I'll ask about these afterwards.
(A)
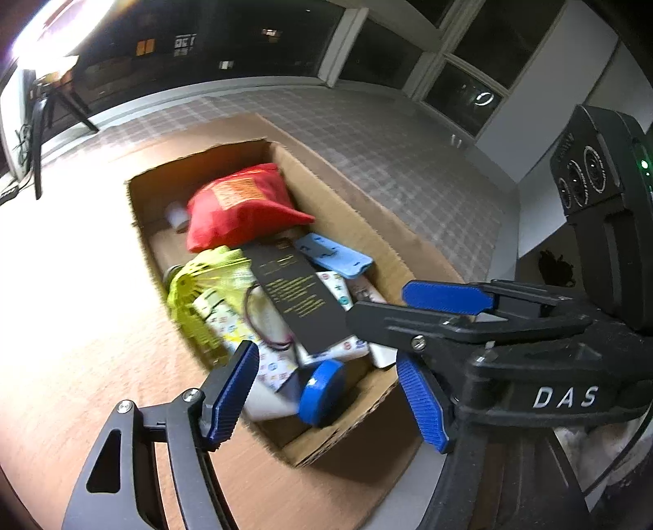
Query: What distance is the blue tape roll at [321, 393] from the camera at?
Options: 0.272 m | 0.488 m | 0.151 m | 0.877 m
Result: 0.151 m
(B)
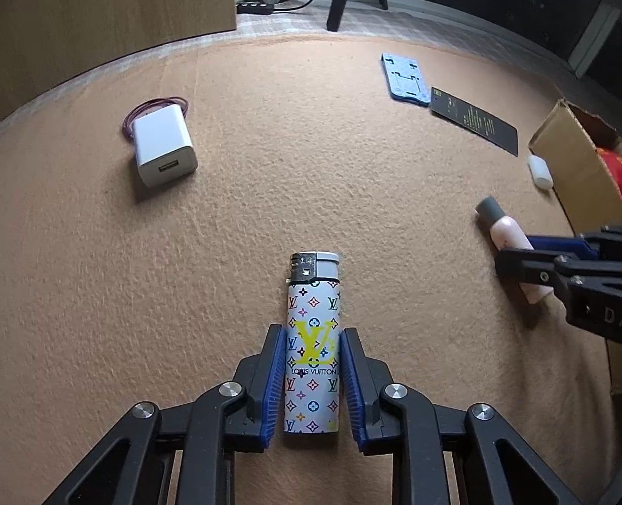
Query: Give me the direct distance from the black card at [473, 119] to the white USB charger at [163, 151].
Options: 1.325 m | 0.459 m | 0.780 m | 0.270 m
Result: 0.270 m
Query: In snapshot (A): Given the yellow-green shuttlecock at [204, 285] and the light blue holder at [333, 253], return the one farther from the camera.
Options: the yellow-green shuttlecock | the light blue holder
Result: the light blue holder
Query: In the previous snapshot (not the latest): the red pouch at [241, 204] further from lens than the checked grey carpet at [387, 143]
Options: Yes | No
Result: No
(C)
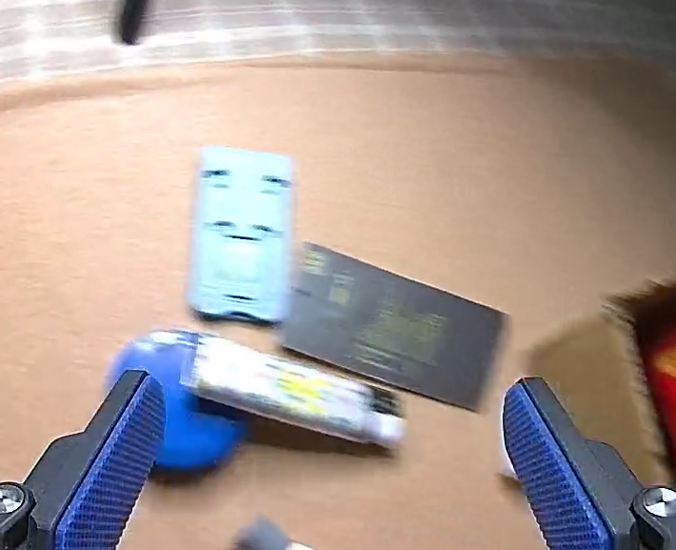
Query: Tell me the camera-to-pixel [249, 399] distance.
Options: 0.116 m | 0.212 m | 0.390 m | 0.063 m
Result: 0.212 m
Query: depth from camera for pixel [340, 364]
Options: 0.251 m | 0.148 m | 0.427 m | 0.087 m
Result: 0.251 m
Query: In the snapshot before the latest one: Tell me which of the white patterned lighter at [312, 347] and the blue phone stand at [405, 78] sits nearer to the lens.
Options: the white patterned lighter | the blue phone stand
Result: the white patterned lighter
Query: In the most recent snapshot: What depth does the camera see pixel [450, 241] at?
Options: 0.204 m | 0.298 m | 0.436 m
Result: 0.298 m
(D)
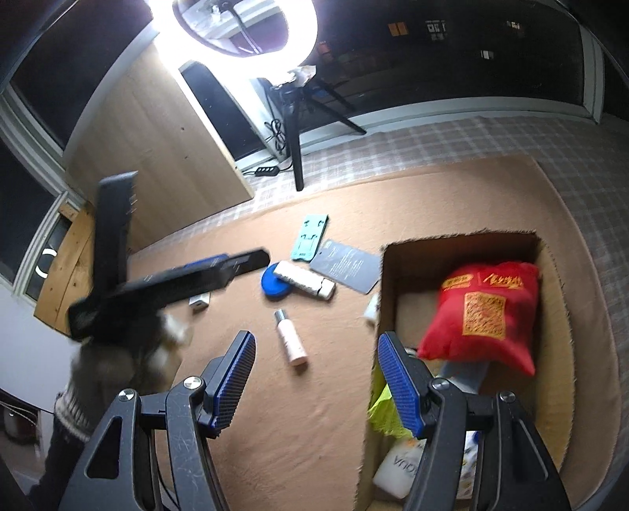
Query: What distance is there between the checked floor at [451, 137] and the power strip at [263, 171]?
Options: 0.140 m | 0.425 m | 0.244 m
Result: 0.425 m
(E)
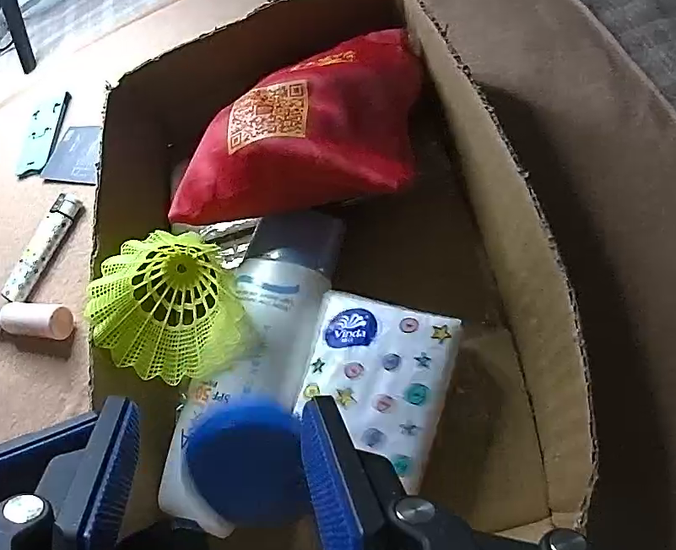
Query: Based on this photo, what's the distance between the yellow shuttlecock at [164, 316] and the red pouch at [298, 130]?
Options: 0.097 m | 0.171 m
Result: 0.097 m
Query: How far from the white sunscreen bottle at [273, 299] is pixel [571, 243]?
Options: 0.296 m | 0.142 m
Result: 0.142 m
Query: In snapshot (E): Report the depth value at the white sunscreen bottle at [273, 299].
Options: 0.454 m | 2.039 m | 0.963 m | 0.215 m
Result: 0.215 m
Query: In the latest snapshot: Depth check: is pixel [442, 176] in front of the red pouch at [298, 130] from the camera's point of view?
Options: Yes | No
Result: No
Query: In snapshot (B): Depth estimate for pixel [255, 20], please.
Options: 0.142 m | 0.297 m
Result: 0.297 m
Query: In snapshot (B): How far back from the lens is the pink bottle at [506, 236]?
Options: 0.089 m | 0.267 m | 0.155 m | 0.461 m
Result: 0.155 m
